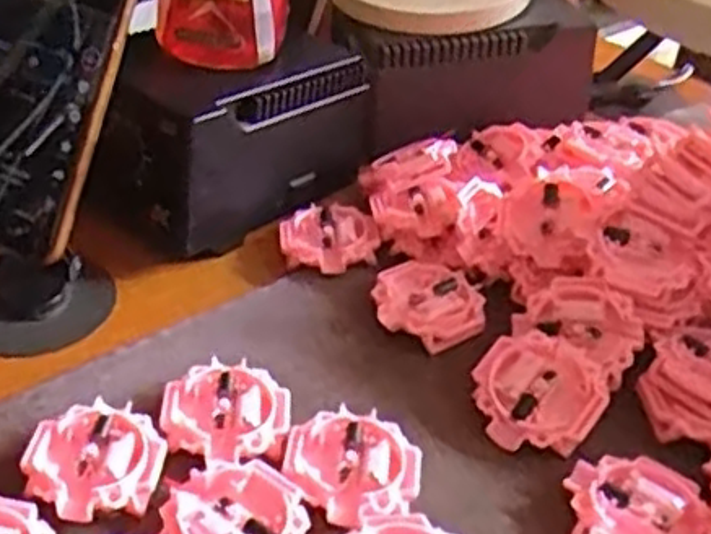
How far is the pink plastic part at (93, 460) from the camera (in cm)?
37.1
